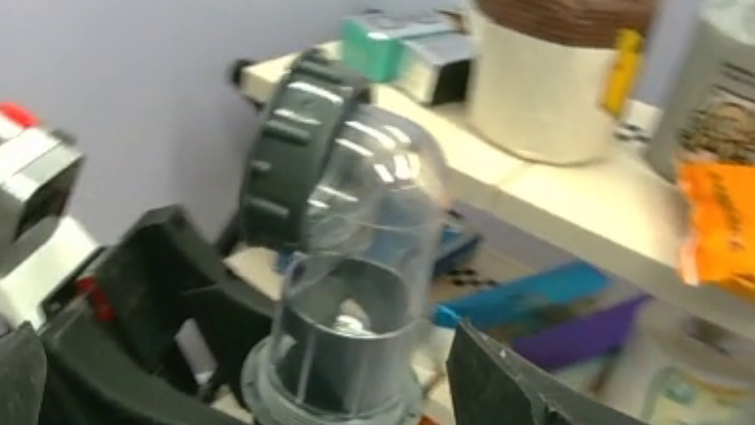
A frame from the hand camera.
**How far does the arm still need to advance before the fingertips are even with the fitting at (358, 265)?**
2.6in

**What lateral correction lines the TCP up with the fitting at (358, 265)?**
right 1.3in

